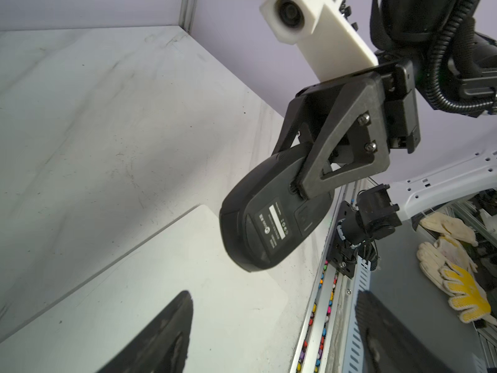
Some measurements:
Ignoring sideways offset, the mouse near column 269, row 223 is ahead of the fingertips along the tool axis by 3.8 cm.
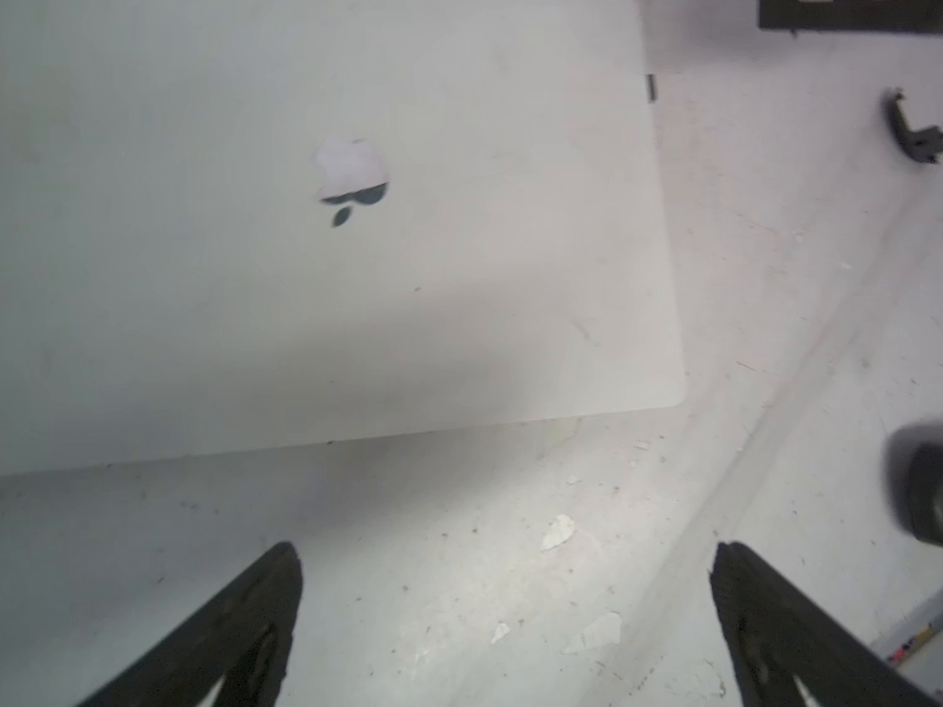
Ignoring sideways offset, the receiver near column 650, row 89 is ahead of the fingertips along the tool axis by 20.9 cm.
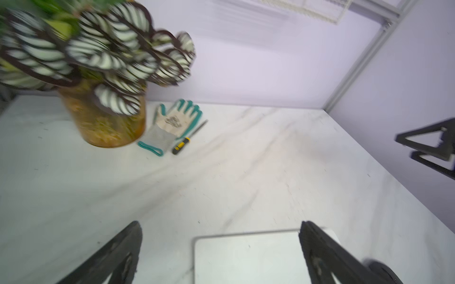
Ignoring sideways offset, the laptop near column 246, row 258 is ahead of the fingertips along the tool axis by 9.4 cm.
